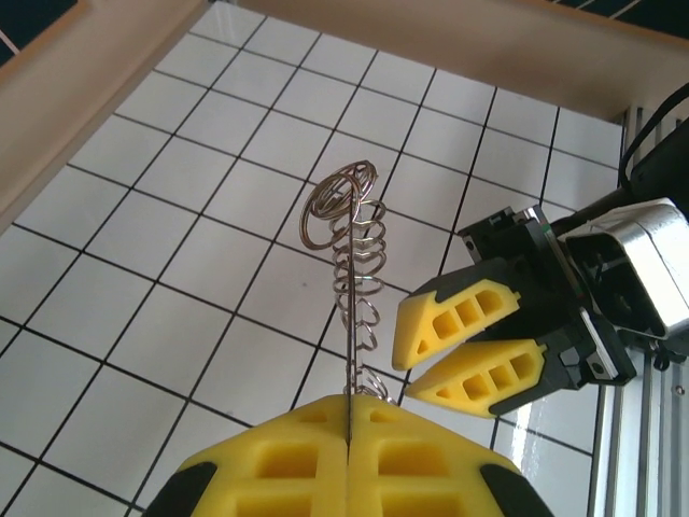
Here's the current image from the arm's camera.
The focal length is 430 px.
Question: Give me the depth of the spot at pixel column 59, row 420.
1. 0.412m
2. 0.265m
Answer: 1.

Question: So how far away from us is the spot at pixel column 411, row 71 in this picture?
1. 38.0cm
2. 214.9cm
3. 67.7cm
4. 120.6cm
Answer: 3.

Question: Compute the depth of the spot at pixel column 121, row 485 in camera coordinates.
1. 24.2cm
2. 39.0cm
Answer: 2.

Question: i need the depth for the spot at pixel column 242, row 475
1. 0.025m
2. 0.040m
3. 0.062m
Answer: 3.

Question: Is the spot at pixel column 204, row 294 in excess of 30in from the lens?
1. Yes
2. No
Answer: 2.

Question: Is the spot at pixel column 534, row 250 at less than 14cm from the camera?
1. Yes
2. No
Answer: 2.

